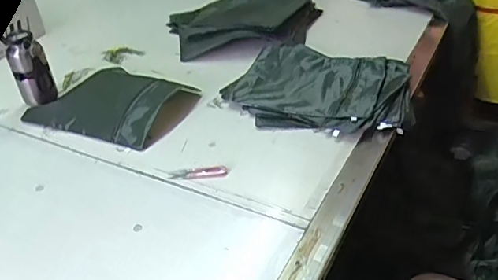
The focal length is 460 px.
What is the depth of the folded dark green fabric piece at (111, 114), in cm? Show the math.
Endpoints: (21, 120), (199, 90)
Physical size ≈ 39.3 cm
Size in pixels = sqrt((199 - 21)^2 + (120 - 90)^2) = 181 px
Depth = focal length * physical size / size in pixels = 460 * 39.3 / 181 = 99.9 cm
